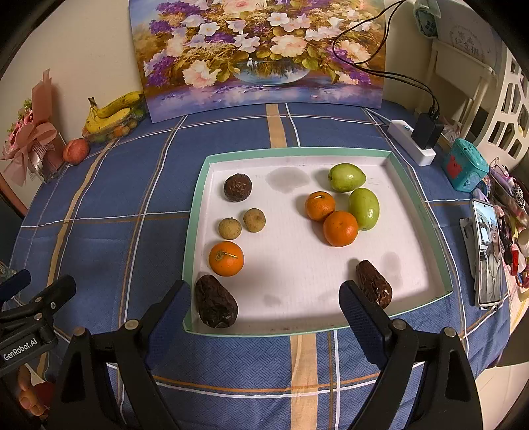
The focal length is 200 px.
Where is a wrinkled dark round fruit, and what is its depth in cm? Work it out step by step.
Pixel: (238, 187)
Opposite edges: (224, 194), (251, 181)
Size in pixels = sqrt((251 - 224)**2 + (194 - 181)**2) = 30 px
Actual size ~ 3.6 cm
Distance = focal length * actual size / size in pixels = 200 * 3.6 / 30 = 24.0 cm
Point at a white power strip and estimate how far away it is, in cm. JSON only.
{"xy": [412, 142], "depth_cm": 29.0}
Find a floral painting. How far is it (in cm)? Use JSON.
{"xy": [257, 56], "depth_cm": 32.3}
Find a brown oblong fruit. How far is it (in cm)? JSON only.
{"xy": [373, 284], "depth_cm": 17.0}
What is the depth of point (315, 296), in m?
0.194
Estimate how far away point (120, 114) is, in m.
0.370
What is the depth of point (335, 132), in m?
0.332
